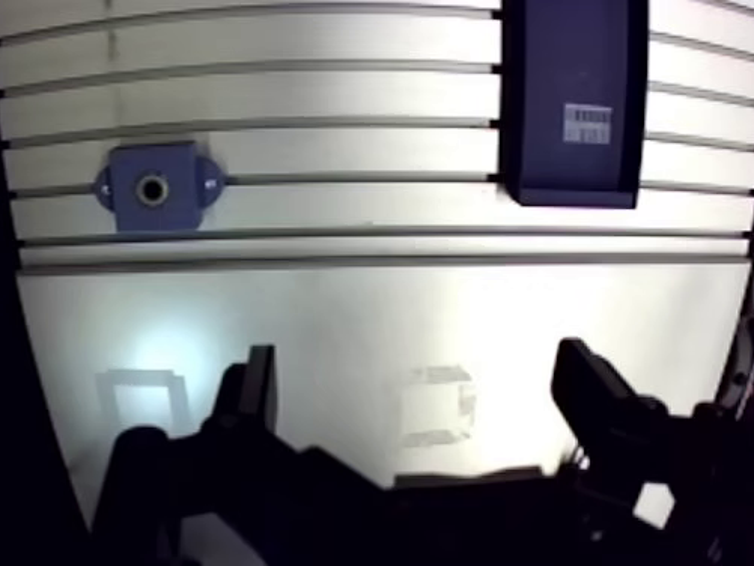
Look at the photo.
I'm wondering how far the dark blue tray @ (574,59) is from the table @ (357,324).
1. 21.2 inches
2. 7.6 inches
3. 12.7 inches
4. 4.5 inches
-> 3.
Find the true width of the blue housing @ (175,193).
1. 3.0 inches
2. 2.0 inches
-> 1.
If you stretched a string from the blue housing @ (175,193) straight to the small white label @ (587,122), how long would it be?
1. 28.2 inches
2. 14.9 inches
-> 2.
